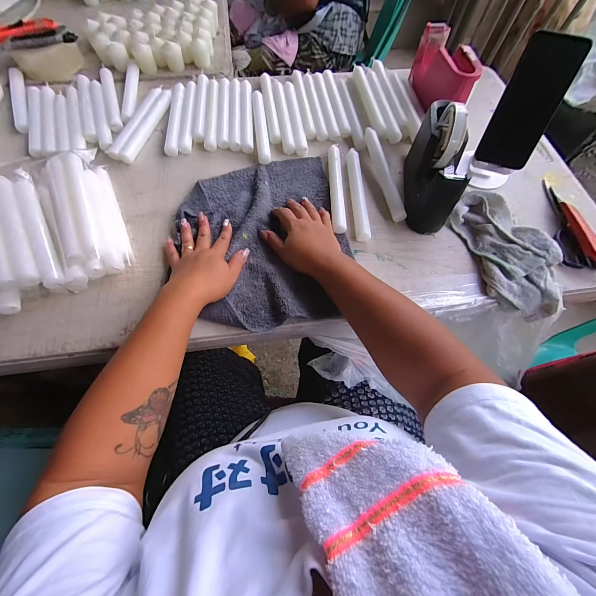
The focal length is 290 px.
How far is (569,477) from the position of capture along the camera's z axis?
0.180 metres

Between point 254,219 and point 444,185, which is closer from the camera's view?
point 444,185

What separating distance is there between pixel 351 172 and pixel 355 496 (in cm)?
48.3

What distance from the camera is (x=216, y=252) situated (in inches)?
15.74

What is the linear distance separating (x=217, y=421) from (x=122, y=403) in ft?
0.677

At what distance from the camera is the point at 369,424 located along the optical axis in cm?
26.9

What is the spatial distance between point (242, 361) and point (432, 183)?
18.49 inches

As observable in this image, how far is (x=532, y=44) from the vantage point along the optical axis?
15.76 inches

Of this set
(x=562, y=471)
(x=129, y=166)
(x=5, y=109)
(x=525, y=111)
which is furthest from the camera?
(x=5, y=109)

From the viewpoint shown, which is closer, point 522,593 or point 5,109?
point 522,593

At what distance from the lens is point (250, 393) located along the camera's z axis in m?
0.521

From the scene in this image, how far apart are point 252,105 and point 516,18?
5.561ft

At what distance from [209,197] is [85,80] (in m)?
0.408

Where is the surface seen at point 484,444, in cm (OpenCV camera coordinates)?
(13.9, 10.9, 21.5)

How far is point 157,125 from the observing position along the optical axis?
550 millimetres

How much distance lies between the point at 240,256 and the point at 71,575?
1.112ft

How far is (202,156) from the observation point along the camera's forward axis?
53.1 centimetres

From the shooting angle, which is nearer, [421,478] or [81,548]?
[421,478]

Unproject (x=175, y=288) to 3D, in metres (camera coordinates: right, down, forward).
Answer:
(-0.145, -0.011, 0.344)

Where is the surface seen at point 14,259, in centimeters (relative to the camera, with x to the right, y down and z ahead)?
(-34.9, -4.7, 35.8)

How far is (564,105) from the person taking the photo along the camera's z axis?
142.0cm

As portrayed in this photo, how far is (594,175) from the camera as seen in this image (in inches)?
64.75

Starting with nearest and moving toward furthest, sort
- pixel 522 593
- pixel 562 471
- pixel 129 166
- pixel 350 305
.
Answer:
pixel 522 593 < pixel 562 471 < pixel 350 305 < pixel 129 166
